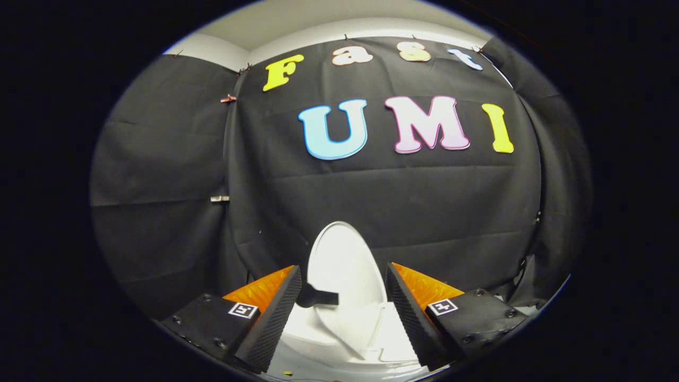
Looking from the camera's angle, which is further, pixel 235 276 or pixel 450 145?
pixel 235 276

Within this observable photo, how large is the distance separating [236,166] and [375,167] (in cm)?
75.8

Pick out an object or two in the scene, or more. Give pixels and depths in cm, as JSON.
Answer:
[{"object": "short metal fitting", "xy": [219, 199], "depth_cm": 80.1}, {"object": "small clip", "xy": [228, 98], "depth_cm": 79.3}]

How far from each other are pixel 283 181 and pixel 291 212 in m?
0.176

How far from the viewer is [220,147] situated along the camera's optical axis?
0.810m

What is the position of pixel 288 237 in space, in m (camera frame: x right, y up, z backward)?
(-0.290, -0.233, -0.846)

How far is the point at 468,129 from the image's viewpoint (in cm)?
60.8

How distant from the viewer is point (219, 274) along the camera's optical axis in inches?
28.37

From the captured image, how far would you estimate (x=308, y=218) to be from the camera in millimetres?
802

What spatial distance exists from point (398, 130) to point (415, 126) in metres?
0.087

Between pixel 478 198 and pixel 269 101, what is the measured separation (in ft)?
4.120

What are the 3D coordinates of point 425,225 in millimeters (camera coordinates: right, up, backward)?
(363, -139, -709)

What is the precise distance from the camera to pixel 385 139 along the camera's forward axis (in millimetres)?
706

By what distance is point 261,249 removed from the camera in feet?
2.935

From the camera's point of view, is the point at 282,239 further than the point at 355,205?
Yes

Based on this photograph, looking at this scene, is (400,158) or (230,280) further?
(230,280)

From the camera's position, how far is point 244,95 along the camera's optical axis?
819 millimetres

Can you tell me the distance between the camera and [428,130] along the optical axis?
65.8cm
